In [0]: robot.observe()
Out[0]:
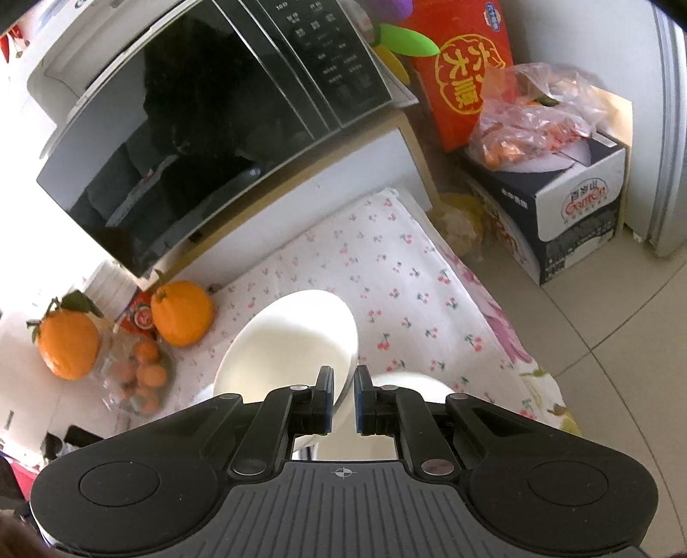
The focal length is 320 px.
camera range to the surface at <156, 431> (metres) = 0.063
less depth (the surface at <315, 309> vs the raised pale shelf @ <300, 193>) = surface at <315, 309>
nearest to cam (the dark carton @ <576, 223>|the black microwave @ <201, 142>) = black microwave
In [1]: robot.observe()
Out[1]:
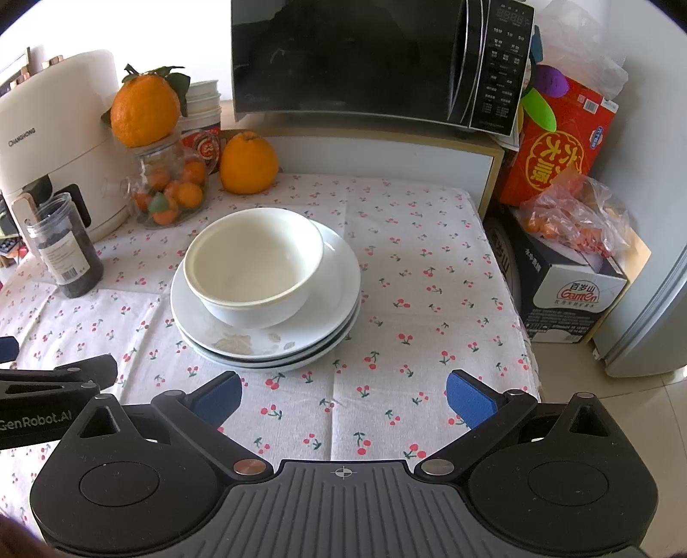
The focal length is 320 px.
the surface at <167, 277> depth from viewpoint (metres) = 0.339
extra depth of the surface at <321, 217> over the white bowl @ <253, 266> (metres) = 0.144
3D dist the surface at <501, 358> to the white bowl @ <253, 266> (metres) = 0.255
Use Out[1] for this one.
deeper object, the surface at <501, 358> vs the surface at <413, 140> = surface at <413, 140>
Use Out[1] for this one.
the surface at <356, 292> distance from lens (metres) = 0.274
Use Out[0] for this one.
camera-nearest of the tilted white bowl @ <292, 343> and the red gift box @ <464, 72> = tilted white bowl
